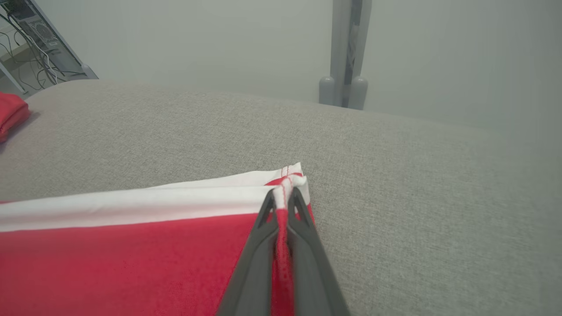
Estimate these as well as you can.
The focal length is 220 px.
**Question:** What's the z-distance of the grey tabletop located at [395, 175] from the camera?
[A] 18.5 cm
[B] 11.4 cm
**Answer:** [A] 18.5 cm

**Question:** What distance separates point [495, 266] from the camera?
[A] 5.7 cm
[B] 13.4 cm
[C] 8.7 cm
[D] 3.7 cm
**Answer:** [B] 13.4 cm

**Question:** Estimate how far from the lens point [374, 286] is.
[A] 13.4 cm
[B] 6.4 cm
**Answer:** [A] 13.4 cm

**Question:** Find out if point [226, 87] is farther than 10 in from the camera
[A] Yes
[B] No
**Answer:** [A] Yes

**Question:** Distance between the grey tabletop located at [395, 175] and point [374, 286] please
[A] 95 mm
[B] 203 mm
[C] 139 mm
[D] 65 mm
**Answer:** [A] 95 mm

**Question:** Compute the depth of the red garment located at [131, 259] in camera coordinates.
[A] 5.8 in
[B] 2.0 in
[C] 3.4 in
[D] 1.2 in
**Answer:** [A] 5.8 in

